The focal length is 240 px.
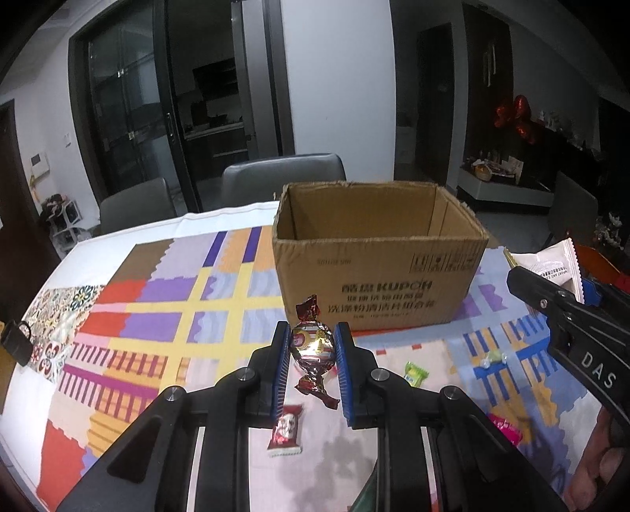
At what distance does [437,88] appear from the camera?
2.06 meters

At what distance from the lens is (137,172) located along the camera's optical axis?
51.37 inches

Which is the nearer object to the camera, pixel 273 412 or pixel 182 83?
pixel 273 412

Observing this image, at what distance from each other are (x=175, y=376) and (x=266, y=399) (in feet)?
0.94

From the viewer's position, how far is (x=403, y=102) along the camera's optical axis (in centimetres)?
280.7

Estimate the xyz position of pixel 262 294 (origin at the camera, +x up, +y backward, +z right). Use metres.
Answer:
(-0.043, -0.384, -0.080)

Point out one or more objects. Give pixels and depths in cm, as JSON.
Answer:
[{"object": "green candy", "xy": [414, 372], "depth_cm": 24.7}, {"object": "red-white wrapped sweet", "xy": [287, 429], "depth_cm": 20.6}, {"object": "foil-wrapped twist candy", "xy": [312, 348], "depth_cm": 10.8}, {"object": "pale candy", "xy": [491, 358], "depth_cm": 24.1}, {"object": "open cardboard box", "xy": [378, 275], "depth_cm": 24.3}]

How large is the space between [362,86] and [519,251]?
179.1 cm

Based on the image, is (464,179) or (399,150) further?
(399,150)

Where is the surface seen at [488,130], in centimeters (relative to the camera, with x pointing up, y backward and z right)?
(141.3, -169.8, 182.2)

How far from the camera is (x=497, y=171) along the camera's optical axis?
1.69 m

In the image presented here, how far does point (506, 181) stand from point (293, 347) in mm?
2700

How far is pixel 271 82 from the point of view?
1.04 metres

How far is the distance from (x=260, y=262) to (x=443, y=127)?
9.619ft

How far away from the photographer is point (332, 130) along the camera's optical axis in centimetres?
119.4

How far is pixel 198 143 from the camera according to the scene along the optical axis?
110.39 inches

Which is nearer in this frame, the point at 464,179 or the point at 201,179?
the point at 464,179

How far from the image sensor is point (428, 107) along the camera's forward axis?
2.41m
